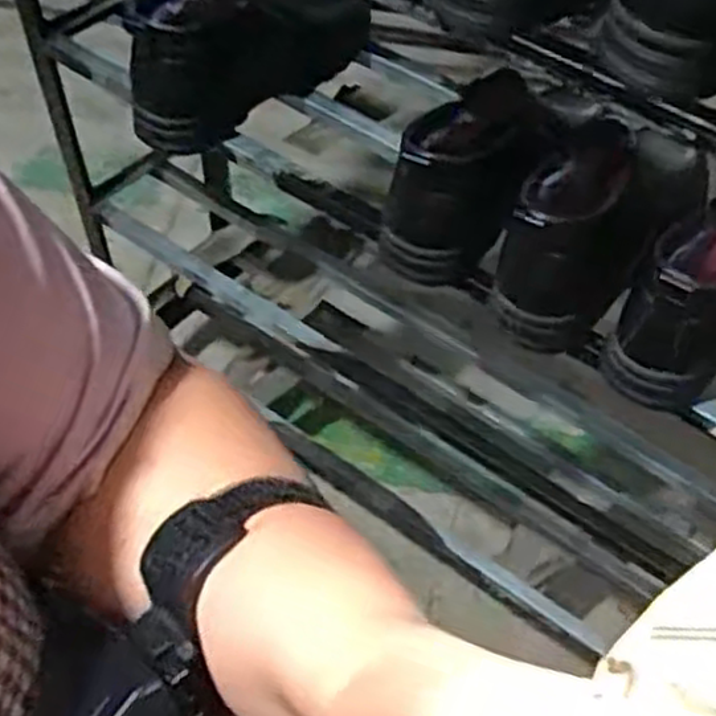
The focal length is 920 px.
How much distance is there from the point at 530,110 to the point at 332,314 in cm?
59.1

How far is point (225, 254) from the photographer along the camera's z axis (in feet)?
3.74

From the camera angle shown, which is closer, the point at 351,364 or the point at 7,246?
the point at 7,246

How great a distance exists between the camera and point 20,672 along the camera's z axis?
12.95 inches

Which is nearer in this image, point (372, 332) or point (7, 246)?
point (7, 246)

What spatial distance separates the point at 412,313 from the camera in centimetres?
104.6

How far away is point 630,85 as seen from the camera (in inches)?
21.75

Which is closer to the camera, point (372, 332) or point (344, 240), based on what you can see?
point (344, 240)

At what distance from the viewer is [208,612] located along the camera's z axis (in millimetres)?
299

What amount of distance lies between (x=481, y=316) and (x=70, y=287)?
0.74 metres

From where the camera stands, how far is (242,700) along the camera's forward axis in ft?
0.97

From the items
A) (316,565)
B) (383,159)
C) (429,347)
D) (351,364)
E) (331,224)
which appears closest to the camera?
(316,565)

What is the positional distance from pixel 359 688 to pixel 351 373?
2.541 feet

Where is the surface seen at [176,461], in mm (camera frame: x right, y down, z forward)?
(-68, 39, 353)

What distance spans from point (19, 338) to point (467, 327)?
30.08 inches

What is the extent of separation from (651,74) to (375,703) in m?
0.44

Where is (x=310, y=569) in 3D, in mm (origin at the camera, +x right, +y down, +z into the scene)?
(-15, 65, 285)

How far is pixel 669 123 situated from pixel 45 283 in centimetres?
39.4

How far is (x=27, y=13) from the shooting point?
3.196 ft

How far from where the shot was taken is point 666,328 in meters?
0.66

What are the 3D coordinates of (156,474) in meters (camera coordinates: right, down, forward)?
(-0.074, 0.043, 0.345)

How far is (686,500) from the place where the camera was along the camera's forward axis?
3.677ft

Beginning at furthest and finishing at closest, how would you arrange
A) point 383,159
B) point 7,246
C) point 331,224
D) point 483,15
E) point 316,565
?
point 331,224
point 383,159
point 483,15
point 7,246
point 316,565
